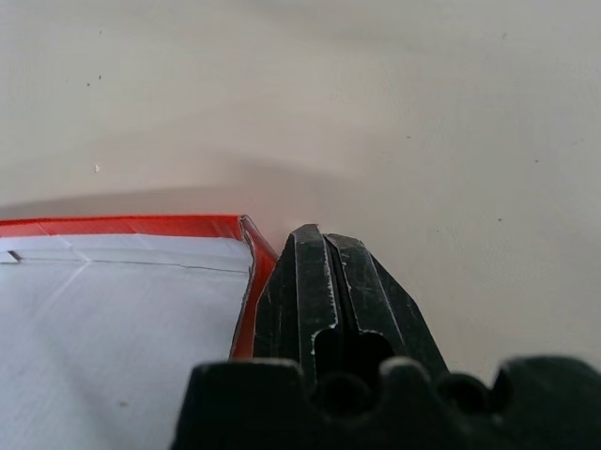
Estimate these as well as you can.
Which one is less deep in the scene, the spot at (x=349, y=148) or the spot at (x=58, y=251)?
the spot at (x=349, y=148)

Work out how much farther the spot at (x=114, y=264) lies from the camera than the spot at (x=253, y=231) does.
about 2.8 centimeters

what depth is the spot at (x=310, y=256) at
about 7.5 centimeters

